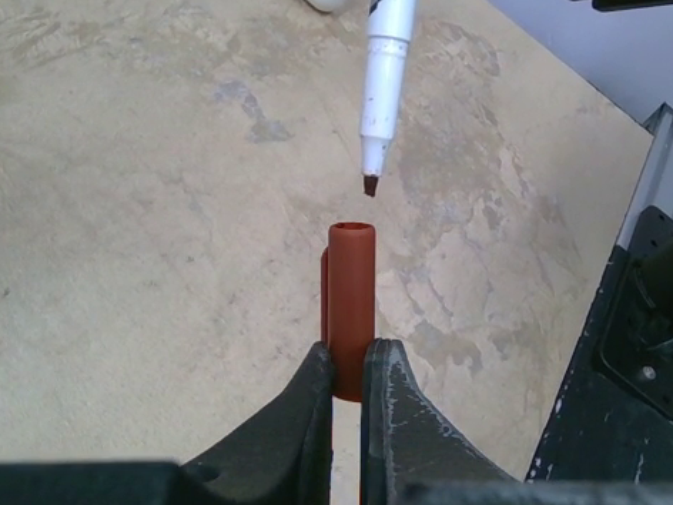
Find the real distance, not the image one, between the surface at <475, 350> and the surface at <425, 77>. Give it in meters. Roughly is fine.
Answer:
roughly 0.24 m
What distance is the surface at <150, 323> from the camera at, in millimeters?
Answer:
roughly 299 mm
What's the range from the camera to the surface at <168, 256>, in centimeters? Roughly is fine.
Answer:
roughly 32 cm
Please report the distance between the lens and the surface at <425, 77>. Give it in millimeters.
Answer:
roughly 498 mm
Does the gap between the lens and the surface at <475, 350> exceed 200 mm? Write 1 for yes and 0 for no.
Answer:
1
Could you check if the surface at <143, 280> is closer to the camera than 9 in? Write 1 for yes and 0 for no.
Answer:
0
